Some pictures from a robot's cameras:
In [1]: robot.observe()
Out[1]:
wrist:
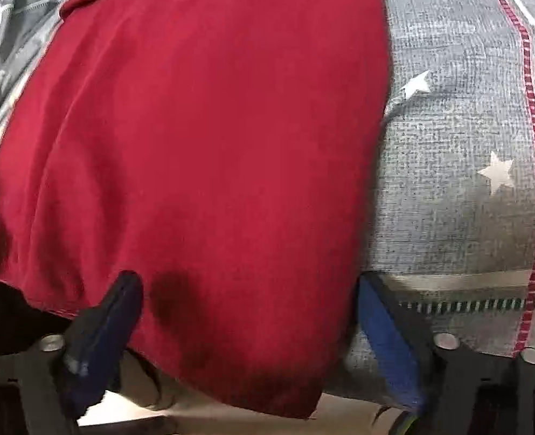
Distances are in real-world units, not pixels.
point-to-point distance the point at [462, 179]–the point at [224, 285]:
3.6 inches
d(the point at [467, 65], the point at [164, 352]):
6.5 inches
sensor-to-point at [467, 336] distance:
3.6 inches
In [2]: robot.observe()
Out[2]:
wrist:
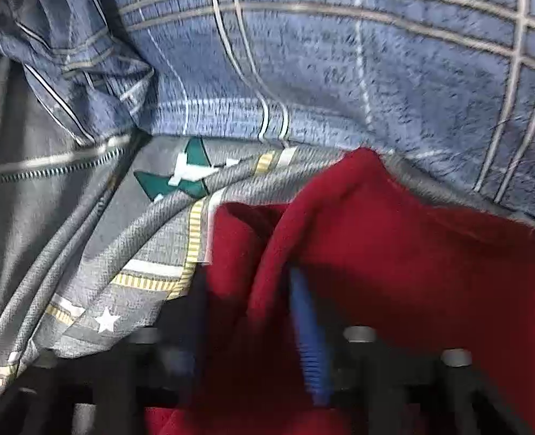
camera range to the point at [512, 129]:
3.9 inches
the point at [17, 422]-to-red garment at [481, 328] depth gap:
2.5 inches
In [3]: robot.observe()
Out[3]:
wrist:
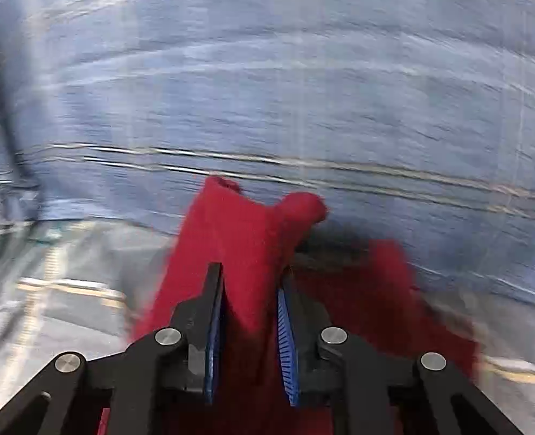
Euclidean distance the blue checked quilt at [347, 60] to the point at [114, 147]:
8.5 inches
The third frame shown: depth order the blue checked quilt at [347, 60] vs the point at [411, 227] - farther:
the point at [411, 227]
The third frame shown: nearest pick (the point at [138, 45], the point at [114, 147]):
the point at [138, 45]
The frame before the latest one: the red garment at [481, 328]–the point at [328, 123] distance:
4.7 inches
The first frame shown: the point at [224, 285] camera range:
4.6 inches
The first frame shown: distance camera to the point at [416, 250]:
4.1 inches
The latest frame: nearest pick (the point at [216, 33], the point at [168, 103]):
the point at [216, 33]
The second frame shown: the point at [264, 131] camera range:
7.5 inches
